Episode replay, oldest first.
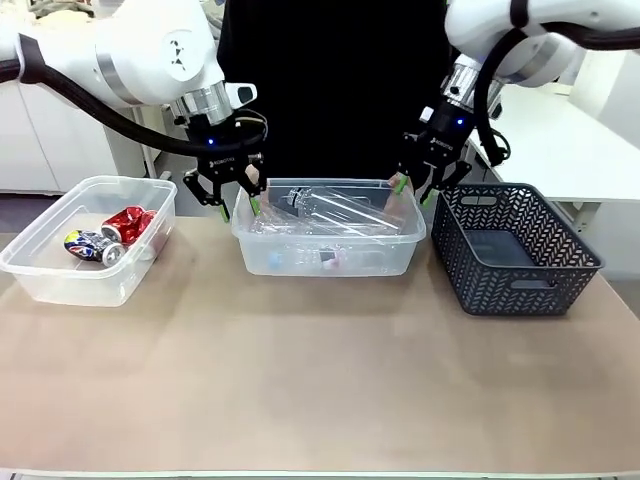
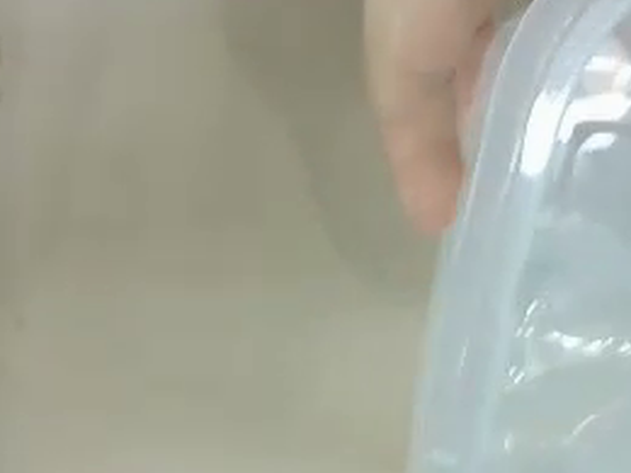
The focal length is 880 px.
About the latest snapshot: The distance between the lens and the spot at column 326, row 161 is 0.306 meters.
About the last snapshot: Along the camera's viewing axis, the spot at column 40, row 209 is 0.288 meters out.
